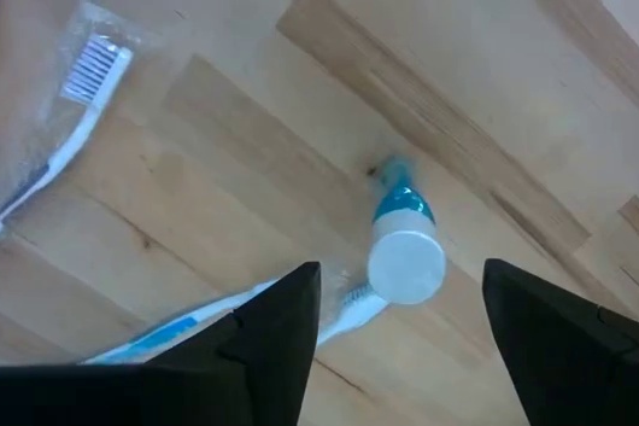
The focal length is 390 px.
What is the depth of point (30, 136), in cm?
18.9
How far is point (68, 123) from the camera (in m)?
0.187
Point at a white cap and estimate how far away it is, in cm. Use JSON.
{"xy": [405, 264], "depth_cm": 12.9}
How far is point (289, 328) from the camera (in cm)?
7.5
